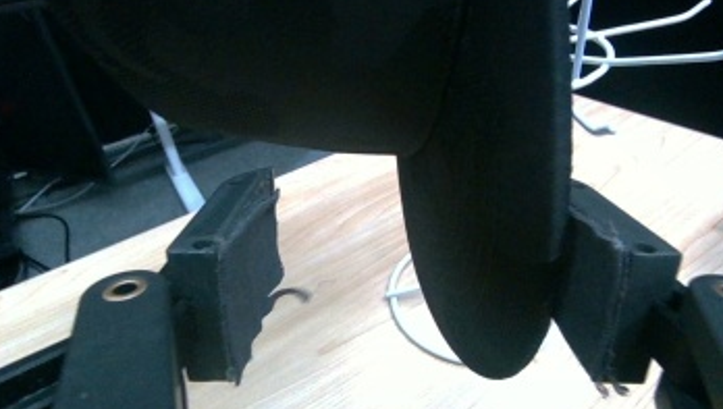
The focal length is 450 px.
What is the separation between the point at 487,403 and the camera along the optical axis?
0.298 meters

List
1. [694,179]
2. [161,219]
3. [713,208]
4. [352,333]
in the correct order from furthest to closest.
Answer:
1. [161,219]
2. [694,179]
3. [713,208]
4. [352,333]

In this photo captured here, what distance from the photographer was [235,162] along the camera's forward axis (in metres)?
1.811

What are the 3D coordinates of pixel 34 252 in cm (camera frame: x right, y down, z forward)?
(-101.6, 14.8, 139.0)

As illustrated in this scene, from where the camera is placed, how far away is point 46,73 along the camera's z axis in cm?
137.9

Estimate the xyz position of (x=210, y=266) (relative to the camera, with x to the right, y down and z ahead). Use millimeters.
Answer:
(-24, 10, 72)

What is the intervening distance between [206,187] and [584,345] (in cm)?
170.1

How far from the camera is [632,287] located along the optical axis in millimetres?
71

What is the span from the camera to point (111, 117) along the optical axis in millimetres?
1753

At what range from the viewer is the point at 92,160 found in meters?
1.563

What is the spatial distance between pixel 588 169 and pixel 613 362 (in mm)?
486

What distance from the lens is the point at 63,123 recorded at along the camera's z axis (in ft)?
4.876

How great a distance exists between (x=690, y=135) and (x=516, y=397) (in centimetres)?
44.7

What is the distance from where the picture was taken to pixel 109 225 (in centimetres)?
148.2

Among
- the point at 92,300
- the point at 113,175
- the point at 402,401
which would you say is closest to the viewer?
the point at 92,300

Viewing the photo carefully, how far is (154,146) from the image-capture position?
75.22 inches

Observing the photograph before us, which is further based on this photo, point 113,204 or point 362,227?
point 113,204

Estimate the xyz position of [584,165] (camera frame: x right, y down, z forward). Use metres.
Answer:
(0.256, -0.046, 0.515)

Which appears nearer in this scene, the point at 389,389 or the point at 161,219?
the point at 389,389

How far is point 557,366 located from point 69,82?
1592 millimetres

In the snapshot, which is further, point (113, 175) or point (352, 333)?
point (113, 175)

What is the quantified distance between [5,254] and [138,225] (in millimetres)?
352

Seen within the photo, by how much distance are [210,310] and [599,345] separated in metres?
0.065
